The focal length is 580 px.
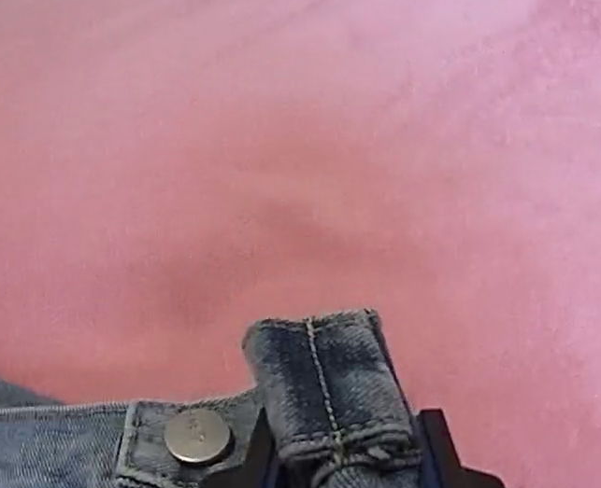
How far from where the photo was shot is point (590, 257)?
17.5 cm

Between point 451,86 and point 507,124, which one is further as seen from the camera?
point 451,86

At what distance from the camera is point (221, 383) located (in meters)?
0.17

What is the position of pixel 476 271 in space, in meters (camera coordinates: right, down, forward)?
(0.058, 0.009, 0.183)

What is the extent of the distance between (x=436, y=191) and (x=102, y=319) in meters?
0.14

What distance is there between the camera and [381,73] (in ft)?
0.95

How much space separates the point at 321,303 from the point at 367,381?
6.7 cm

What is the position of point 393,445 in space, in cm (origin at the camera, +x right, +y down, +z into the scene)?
(1.9, 4.1, 11.1)

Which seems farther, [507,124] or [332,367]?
[507,124]

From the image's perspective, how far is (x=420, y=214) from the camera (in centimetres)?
20.8

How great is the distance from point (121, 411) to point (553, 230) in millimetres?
155

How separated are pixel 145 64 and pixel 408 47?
181 mm

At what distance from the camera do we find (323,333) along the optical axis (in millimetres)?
133

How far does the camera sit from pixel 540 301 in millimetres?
168

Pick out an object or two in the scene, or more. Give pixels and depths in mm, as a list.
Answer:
- pink bed (489, 146): 228 mm

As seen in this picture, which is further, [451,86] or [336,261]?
[451,86]

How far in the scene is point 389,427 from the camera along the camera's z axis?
4.44 inches

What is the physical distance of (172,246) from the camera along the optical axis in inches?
8.90
